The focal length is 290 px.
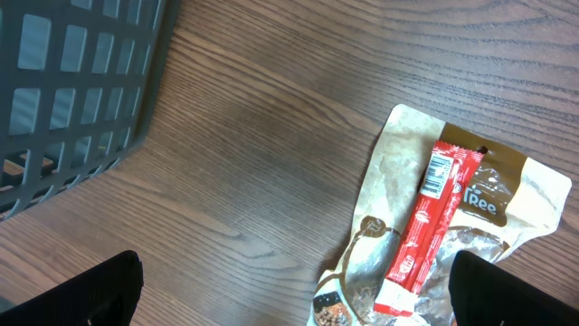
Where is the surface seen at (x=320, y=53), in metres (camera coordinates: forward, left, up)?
(0.254, -0.027, 0.095)

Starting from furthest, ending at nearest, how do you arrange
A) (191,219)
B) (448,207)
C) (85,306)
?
(191,219) → (448,207) → (85,306)

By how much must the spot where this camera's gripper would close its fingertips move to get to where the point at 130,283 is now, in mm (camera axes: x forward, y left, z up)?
(-5, 49, -4)

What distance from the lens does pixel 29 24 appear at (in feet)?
0.453

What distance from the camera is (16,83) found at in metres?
0.140

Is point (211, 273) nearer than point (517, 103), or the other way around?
point (517, 103)

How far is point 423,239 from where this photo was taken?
23.4cm

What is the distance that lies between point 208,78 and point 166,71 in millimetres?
45

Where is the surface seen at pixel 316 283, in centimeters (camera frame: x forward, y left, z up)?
(30.4, -2.7, -12.4)

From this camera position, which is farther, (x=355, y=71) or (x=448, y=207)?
(x=355, y=71)

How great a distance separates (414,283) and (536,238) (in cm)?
11.5

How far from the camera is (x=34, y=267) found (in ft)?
1.253

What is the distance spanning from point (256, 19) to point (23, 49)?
17.1 cm

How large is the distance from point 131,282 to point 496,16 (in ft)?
0.948

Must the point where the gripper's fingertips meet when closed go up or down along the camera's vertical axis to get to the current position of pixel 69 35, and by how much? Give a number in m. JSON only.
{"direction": "up", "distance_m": 0.104}

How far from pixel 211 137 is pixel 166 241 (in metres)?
0.134

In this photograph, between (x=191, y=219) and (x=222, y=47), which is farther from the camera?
(x=191, y=219)

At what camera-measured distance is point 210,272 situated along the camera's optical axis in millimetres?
327

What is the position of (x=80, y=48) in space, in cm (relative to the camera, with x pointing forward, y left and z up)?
(16.8, 12.1, 6.7)

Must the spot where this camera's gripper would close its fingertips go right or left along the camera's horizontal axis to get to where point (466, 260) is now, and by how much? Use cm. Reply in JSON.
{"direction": "right", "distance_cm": 4.8}

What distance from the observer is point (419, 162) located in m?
0.247

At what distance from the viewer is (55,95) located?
0.549 feet

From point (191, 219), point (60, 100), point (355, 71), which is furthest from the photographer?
point (191, 219)

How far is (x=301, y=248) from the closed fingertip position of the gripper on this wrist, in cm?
21.0

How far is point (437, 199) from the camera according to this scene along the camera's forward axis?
225mm

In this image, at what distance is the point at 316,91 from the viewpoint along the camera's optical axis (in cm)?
26.2

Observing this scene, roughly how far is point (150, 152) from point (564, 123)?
1.224 feet
